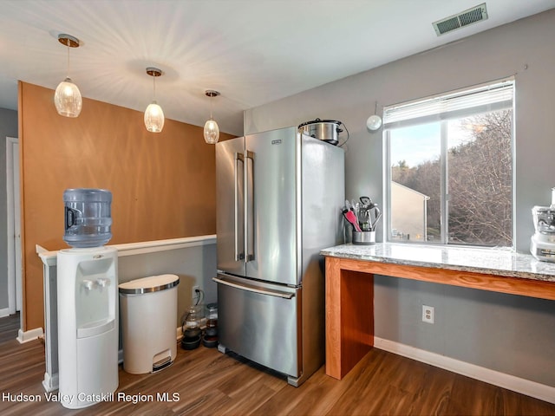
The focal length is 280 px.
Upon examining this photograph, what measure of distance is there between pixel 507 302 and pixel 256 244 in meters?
1.79

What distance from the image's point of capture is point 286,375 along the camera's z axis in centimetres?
206

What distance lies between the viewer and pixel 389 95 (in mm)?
2463

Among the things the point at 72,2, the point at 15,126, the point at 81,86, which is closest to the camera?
the point at 72,2

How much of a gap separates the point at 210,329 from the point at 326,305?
121 centimetres

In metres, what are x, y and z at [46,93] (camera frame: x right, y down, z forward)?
(-2.33, -1.16, 2.82)

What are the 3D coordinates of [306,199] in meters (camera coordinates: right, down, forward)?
(0.21, -0.06, 2.05)

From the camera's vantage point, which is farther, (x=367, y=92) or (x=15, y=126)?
(x=15, y=126)

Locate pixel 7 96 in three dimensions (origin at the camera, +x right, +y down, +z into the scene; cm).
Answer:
(-289, -119, 300)

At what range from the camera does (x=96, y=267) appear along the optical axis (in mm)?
1893

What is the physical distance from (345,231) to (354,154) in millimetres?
736

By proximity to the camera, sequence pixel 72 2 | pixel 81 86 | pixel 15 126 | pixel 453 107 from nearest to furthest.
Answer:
pixel 72 2, pixel 453 107, pixel 81 86, pixel 15 126

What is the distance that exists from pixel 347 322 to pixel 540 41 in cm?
231

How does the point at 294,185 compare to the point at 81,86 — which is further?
the point at 81,86

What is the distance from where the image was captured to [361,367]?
7.21ft

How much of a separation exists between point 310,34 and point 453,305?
227 cm

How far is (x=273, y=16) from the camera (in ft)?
5.99

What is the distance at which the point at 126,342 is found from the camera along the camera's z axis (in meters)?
2.14

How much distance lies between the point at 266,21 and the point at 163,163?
2.54m

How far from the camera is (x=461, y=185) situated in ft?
7.23

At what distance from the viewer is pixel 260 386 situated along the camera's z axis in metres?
1.98

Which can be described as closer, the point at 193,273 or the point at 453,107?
the point at 453,107

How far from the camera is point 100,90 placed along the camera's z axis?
295cm
